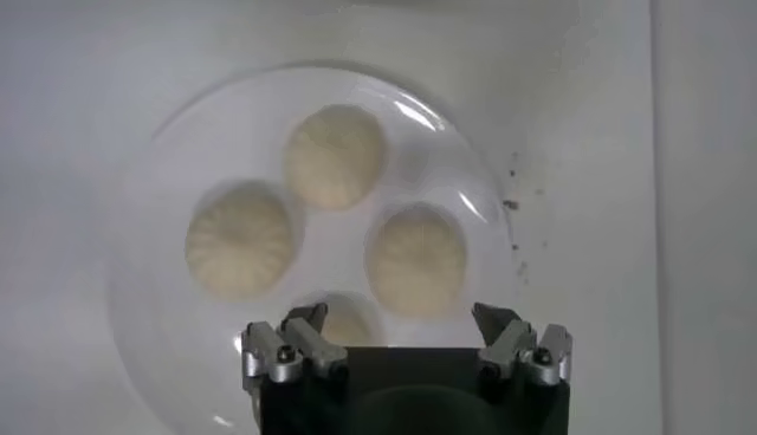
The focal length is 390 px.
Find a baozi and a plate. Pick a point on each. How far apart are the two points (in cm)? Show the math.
Baozi: at (335, 141), depth ≈ 31.1 cm
Plate: at (154, 310), depth ≈ 28.8 cm
Gap in the image plane ≈ 18.7 cm
Depth gap = 31.1 - 28.8 = 2.3 cm
Distance = sqrt(gap in the image plane^2 + depth gap^2) = sqrt(18.7^2 + 2.3^2) = 18.8 cm
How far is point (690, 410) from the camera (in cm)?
32.4
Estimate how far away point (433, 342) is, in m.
0.311
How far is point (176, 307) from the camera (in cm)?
29.0
